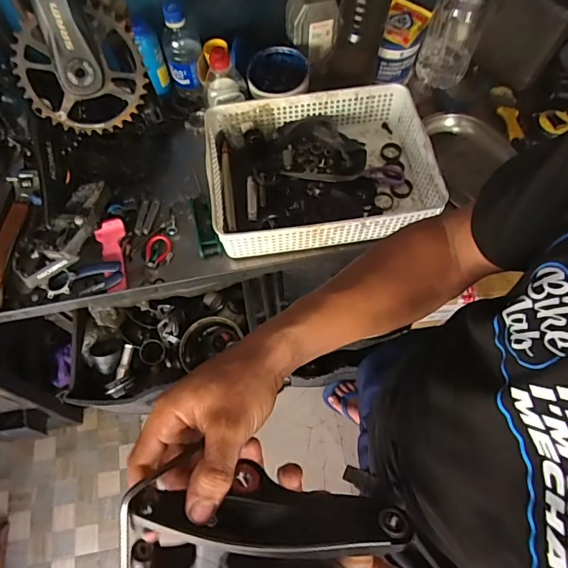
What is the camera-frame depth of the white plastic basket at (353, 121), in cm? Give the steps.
Opposite edges: (208, 184), (434, 155)
True size across the view: about 35.8 cm
Size in the image = sqrt((434 - 208)^2 + (184 - 155)^2) = 228 px
Focal length: about 440 px
Depth = focal length * true size / size in the image = 440 * 35.8 / 228 = 69.1 cm
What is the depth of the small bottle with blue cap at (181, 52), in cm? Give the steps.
Opposite edges: (181, 6), (181, 90)
True size across the view: about 14.1 cm
Size in the image = 90 - 6 = 84 px
Depth = focal length * true size / size in the image = 440 * 14.1 / 84 = 73.9 cm
